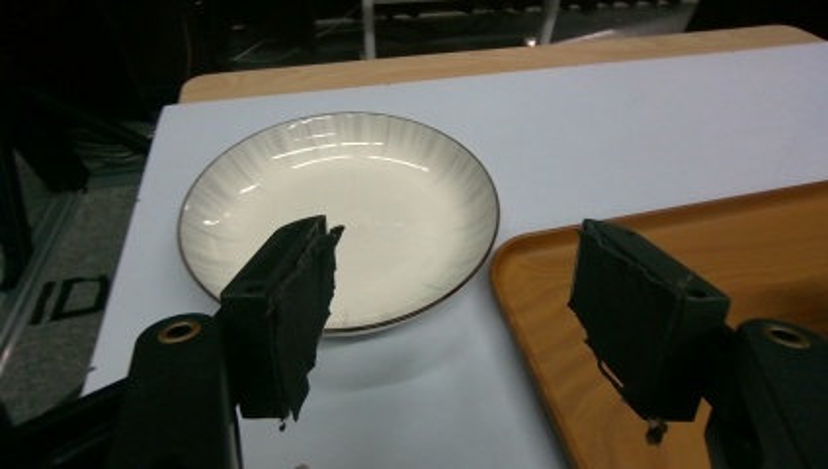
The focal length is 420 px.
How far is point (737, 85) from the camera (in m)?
0.420
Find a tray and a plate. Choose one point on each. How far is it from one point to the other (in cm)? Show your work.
Tray: at (772, 243), depth: about 26.6 cm
Plate: at (391, 196), depth: about 28.1 cm
Difference across the image: about 24.4 cm
Depth difference = 28.1 - 26.6 = 1.5 cm
Straight-line distance = sqrt(difference across the image^2 + depth difference^2) = sqrt(24.4^2 + 1.5^2) = 24.4 cm
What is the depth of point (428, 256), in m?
0.247
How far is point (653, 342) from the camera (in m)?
0.074
